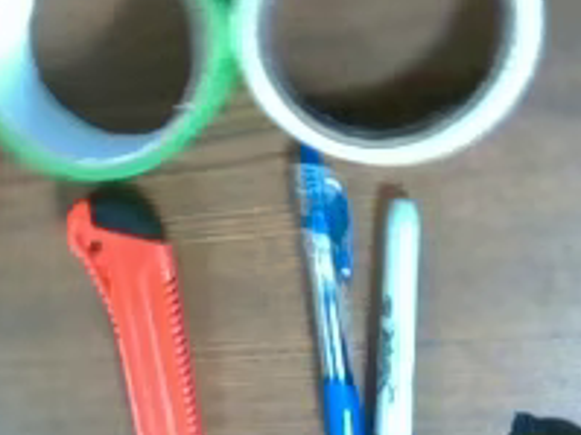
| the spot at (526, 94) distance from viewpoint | 0.336 m. |
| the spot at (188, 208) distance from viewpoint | 0.357 m. |
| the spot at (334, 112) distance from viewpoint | 0.342 m. |
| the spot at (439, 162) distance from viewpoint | 0.344 m. |
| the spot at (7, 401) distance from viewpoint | 0.387 m. |
